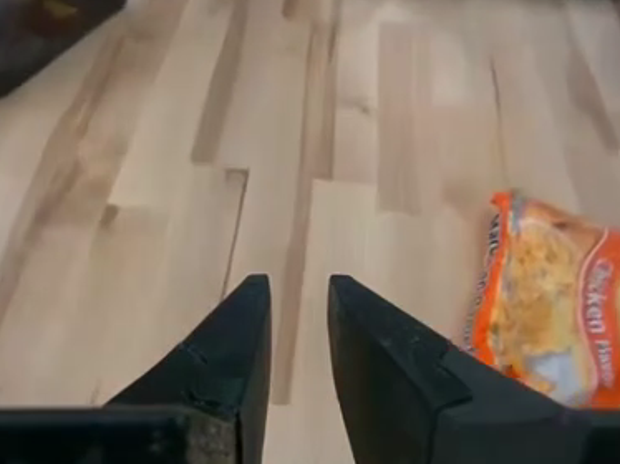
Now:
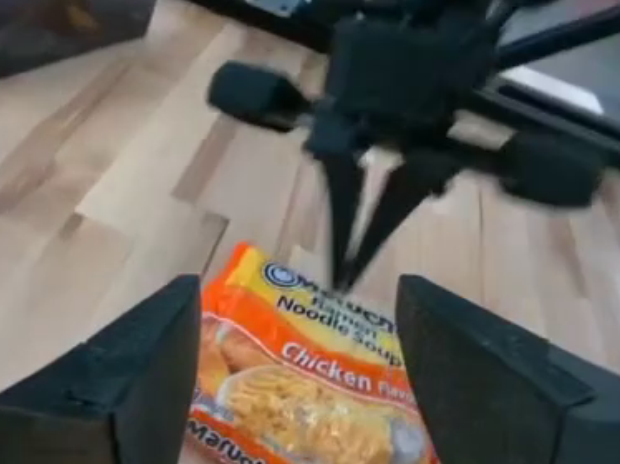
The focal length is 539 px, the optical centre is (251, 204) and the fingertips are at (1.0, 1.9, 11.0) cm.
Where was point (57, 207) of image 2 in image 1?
[91, 204]
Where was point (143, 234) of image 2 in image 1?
[174, 207]
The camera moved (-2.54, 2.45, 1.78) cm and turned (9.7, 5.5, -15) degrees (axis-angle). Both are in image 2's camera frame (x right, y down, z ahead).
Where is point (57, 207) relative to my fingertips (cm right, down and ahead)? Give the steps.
Same point in image 1: (91, 204)
Lens distortion: small
With the camera's turn undone = (91, 204) rotated by (-9.7, -5.5, 15) degrees = (25, 246)
Shift in y = 246 − 207 = 39 px
Pixels from centre = 246 − 204 = 42 px
Depth = (focal length × move down − pixels from centre × move ahead) / shift = (539 × 2.45 − 42 × 1.78) / 39 = (1320.55 − 74.76) / 39 = 1245.79 / 39 = 31.9 cm
Right of the camera = (x − centre x) × depth / focal length = (57 − 251) × 31.9 / 539 = -11.5 cm
Down from the camera = (y − centre y) × depth / focal length = (207 − 204) × 31.9 / 539 = 0.2 cm
Offset = (right, down, depth) − fingertips = (-11.5, 0.2, 31.9) − (1.0, 1.9, 11.0) = (-12.5, -1.7, 20.9) cm
Between the fingers? no
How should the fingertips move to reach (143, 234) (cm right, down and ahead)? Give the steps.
Same point in image 1: (174, 207)
Lens distortion: small
With the camera's turn undone = (174, 207) rotated by (-9.7, -5.5, 15) degrees = (109, 271)
Shift in y = 271 − 234 = 37 px
Pixels from centre = 271 − 204 = 67 px
Depth = (focal length × move down − pixels from centre × move ahead) / shift = (539 × 2.45 − 67 × 1.78) / 37 = (1320.55 − 119.26) / 37 = 1201.29 / 37 = 32.5 cm
Right of the camera = (x − centre x) × depth / focal length = (143 − 251) × 32.5 / 539 = -6.5 cm
Down from the camera = (y − centre y) × depth / focal length = (234 − 204) × 32.5 / 539 = 1.8 cm
Offset = (right, down, depth) − fingertips = (-6.5, 1.8, 32.5) − (1.0, 1.9, 11.0) = (-7.5, -0.1, 21.5) cm
Between the fingers? no
